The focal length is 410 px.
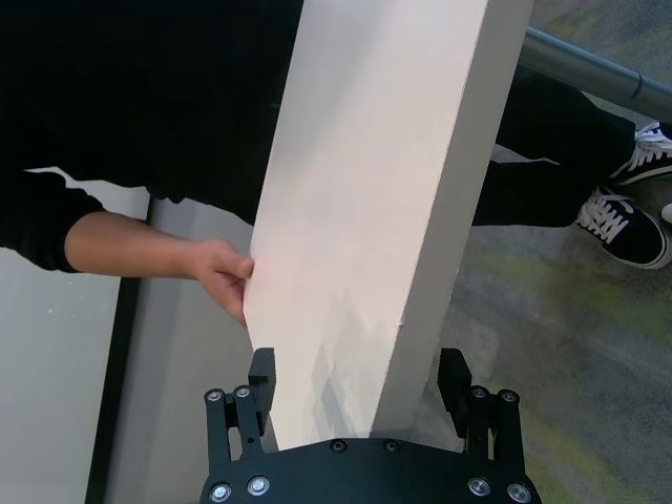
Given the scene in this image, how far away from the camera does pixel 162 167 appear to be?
1.832ft

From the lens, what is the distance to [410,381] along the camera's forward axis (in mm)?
147

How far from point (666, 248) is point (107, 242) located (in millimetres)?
925

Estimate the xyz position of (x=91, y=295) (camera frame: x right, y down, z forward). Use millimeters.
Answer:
(-714, 117, 1221)

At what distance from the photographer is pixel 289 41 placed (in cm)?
53.1

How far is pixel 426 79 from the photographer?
0.479 ft

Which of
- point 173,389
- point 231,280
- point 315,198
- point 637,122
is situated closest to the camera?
point 315,198

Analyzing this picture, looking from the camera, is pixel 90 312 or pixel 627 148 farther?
pixel 90 312

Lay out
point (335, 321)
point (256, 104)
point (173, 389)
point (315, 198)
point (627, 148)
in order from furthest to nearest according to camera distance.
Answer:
point (173, 389) → point (627, 148) → point (256, 104) → point (315, 198) → point (335, 321)

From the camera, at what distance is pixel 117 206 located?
1181mm

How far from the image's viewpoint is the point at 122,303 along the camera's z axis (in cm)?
125.0

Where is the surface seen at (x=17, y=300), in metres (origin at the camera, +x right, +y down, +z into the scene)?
(-0.893, 0.127, 1.161)

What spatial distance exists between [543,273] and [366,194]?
100.9cm

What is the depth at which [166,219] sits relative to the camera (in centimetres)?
123.7

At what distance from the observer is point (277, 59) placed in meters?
0.529

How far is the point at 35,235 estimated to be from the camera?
0.503 m

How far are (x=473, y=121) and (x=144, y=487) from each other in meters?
1.654

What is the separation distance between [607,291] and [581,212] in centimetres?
18.0

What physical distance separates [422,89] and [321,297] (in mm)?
117

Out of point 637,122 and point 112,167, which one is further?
point 637,122

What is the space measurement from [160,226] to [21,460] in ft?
2.735

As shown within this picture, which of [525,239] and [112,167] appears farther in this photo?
[525,239]

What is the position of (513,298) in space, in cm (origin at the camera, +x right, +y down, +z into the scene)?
(50.1, 11.6, 112.4)
